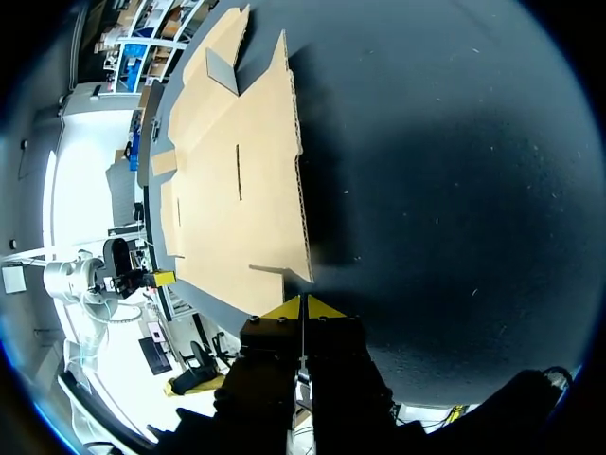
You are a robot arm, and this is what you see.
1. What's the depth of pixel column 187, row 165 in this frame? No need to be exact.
approximately 0.22 m
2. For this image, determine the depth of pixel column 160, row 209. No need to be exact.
approximately 0.40 m
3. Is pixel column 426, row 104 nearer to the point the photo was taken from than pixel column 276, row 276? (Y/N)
Y
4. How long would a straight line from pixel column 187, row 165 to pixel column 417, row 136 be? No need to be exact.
approximately 0.26 m
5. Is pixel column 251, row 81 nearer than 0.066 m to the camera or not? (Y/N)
N
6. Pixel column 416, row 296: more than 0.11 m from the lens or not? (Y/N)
N
